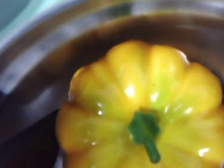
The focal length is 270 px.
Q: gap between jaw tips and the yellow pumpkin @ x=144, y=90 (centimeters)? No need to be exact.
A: About 3 centimeters
